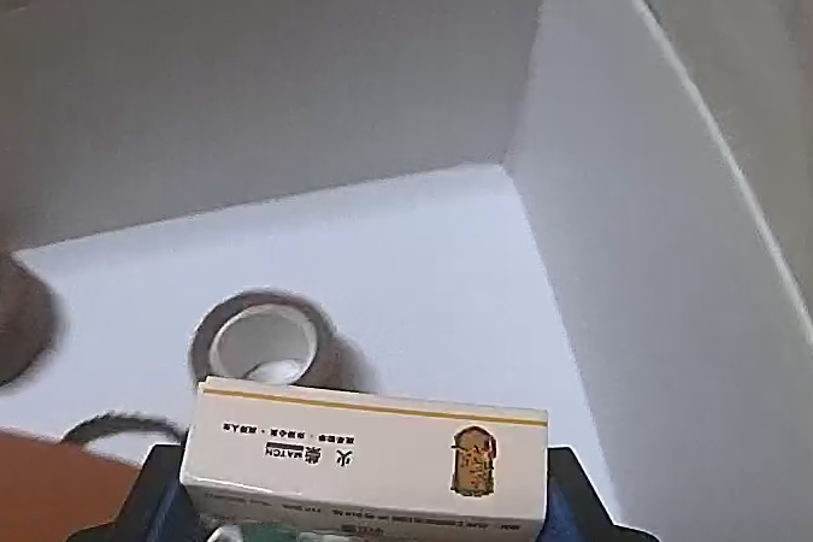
[request] Please, the length of the matchbox located at [366, 471]?
[reply] ~54 mm
[request] How far should the jaws open to grab the matchbox located at [366, 471]?
[reply] ~21 mm
[request] Report the depth value at the white box located at [180, 74].
[reply] ~195 mm
